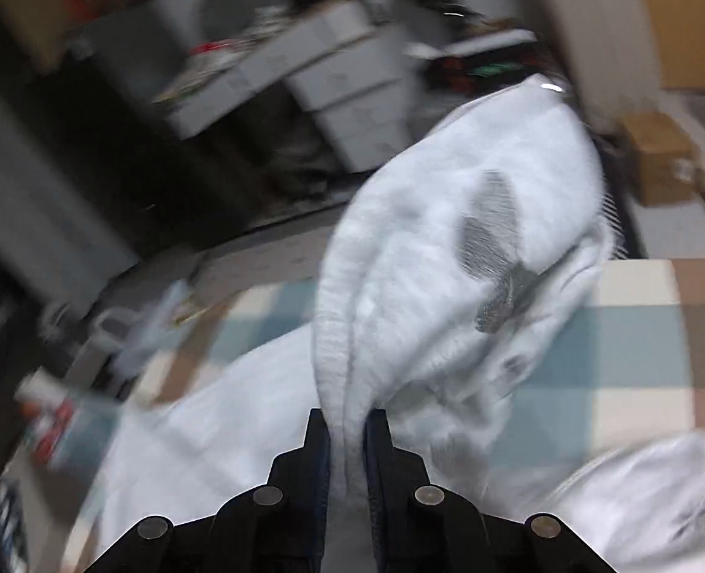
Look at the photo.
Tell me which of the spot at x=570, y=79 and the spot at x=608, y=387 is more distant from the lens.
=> The spot at x=570, y=79
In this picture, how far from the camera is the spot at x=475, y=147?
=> Approximately 13.9 cm
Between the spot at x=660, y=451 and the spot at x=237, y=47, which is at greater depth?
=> The spot at x=237, y=47
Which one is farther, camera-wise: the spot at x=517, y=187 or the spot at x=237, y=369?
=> The spot at x=237, y=369
